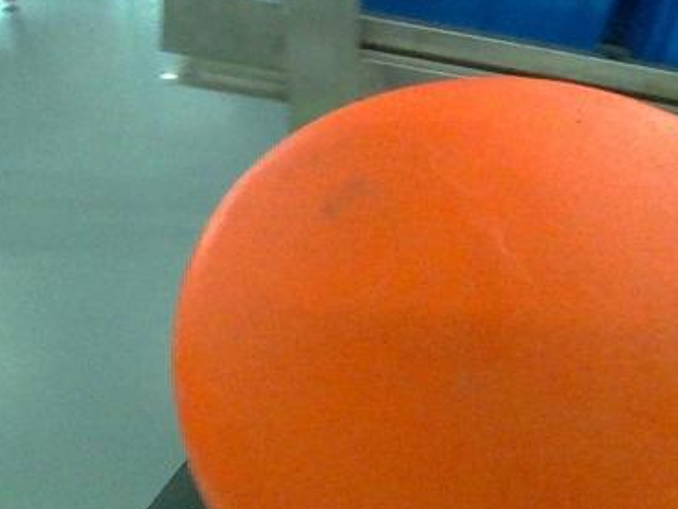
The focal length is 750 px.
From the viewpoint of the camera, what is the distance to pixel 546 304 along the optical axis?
0.065 m

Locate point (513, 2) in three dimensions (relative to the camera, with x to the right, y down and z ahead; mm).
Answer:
(182, -265, 763)

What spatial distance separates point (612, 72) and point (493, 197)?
706mm

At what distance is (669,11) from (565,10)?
0.343 ft

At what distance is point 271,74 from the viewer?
0.721 m

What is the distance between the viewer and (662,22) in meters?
0.725

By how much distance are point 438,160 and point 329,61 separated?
621 millimetres

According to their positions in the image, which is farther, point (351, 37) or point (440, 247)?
point (351, 37)

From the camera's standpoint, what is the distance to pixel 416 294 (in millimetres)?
67

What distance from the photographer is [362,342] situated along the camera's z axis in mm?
65

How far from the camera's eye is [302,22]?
0.653 m

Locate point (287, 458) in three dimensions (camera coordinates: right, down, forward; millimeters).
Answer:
(-4, 17, 62)

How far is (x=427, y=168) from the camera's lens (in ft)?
0.238

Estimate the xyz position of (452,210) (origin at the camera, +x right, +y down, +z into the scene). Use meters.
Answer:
(0.011, -0.004, 0.070)

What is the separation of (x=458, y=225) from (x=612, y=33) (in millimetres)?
852

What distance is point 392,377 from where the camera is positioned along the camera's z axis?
0.209 ft

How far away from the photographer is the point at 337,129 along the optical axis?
0.252 ft

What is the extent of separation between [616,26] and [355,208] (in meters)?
0.855
